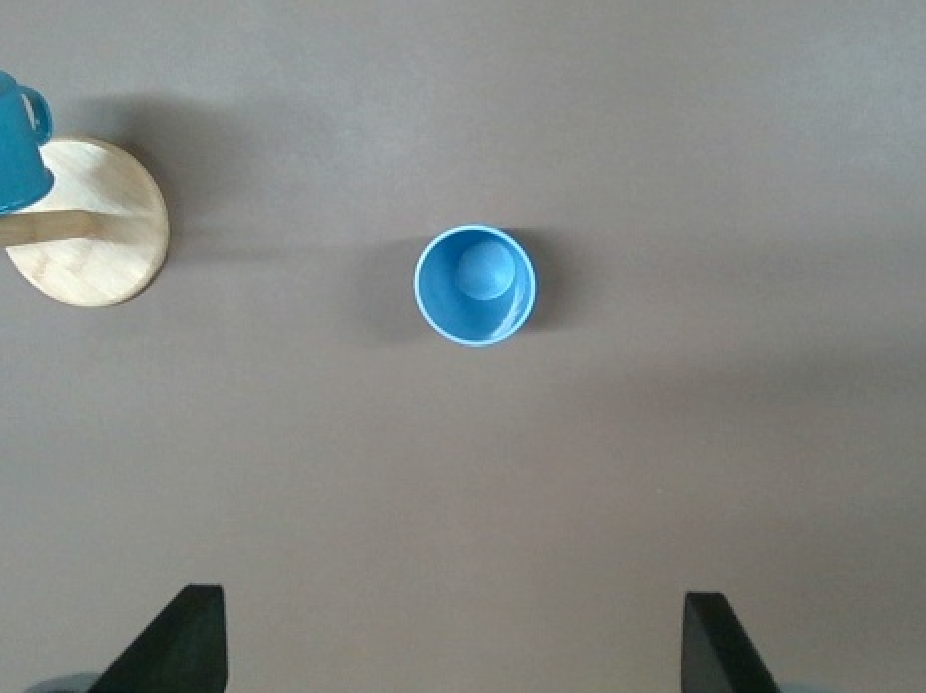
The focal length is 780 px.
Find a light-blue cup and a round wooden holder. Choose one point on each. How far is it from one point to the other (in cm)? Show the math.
Light-blue cup: at (474, 275), depth ≈ 60.0 cm
Round wooden holder: at (105, 269), depth ≈ 60.1 cm
Offset across the image ≈ 28.7 cm
Depth offset = 60.1 − 60.0 = 0.1 cm
Total distance = √(offset across the image² + depth offset²) = √(28.7² + 0.1²) = 28.7 cm
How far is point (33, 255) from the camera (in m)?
0.599
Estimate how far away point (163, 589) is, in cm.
67.2
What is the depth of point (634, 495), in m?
0.641
